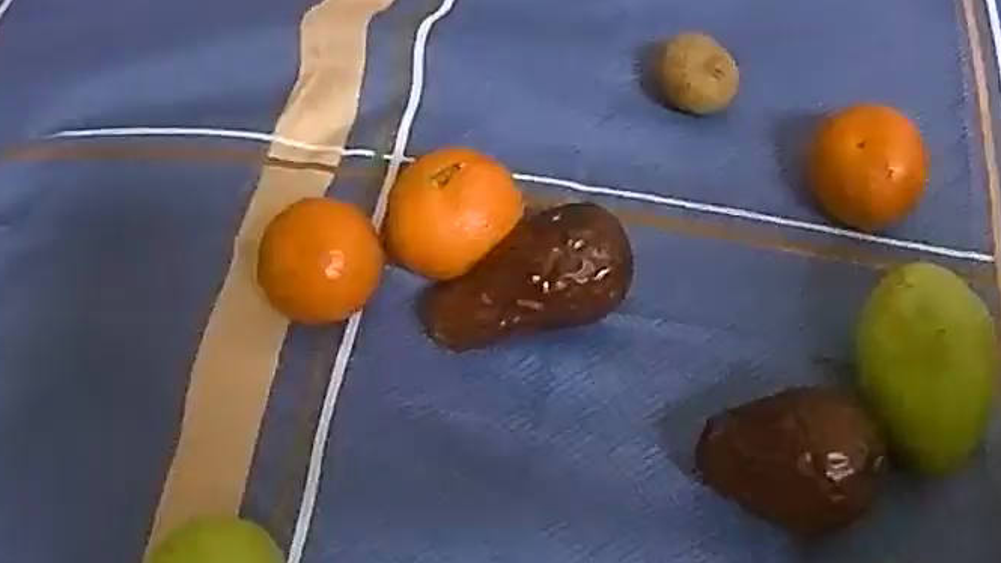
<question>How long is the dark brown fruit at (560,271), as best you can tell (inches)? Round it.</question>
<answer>About 2 inches, I think.</answer>
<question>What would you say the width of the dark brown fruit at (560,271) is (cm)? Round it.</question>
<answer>I'd say 3 centimeters.</answer>
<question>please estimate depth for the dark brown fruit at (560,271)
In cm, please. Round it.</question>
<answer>Its depth is about 23 centimeters.</answer>
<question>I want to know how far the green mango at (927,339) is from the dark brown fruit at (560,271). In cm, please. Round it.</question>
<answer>Best guess: 9 centimeters.</answer>
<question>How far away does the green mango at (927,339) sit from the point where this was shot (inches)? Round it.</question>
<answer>Around 8 inches.</answer>
